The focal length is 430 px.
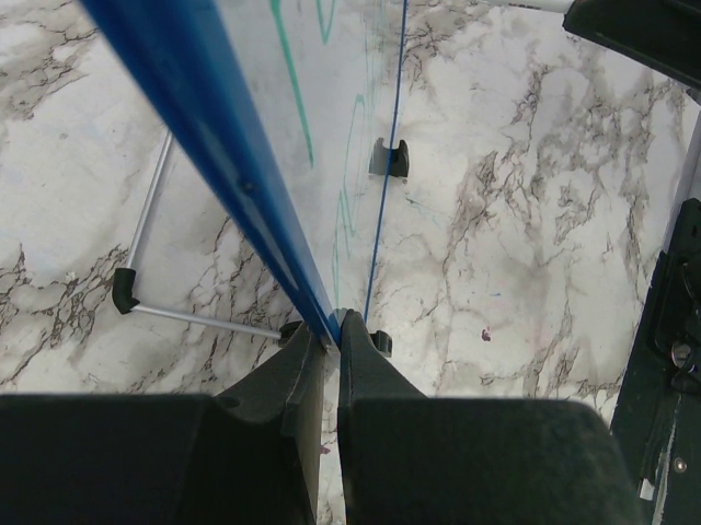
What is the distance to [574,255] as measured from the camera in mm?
390

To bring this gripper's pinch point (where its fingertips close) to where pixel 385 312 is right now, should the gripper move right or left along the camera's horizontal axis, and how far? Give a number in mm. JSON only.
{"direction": "right", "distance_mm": 29}

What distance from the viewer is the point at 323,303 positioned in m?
0.102

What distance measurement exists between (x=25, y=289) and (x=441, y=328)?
0.864ft

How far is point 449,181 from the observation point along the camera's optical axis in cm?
35.9

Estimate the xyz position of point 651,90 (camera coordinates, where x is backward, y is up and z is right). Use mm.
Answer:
(-506, 212, 355)

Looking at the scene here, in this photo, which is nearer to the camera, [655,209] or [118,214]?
[118,214]

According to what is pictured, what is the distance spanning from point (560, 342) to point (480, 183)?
0.151m

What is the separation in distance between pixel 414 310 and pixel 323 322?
218 millimetres

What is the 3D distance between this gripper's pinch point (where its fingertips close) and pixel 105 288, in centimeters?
16.9

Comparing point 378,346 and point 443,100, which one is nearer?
point 378,346

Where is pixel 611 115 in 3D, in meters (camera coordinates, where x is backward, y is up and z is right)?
(-0.465, 0.167, 0.282)

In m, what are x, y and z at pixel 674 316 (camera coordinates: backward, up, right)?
(-0.407, -0.047, 0.307)

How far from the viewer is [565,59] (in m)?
0.460

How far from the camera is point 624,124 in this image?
47.0 cm

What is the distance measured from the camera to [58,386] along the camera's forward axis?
8.94 inches

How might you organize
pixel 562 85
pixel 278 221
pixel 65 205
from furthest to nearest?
1. pixel 562 85
2. pixel 65 205
3. pixel 278 221

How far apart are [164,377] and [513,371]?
250mm

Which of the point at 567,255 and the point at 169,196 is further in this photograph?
the point at 567,255

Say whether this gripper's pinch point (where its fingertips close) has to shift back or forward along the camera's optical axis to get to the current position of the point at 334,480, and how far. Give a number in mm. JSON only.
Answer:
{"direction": "back", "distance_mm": 94}

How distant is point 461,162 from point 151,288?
10.36 inches

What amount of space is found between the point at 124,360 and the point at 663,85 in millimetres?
640

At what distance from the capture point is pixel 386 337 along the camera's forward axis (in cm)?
28.6

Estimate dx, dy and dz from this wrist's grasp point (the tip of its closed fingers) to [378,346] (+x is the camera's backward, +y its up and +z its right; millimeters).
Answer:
(-115, -29, 22)

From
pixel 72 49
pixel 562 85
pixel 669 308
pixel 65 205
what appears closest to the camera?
pixel 65 205

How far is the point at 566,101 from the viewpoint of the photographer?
0.442m

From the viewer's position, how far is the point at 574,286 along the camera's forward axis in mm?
381
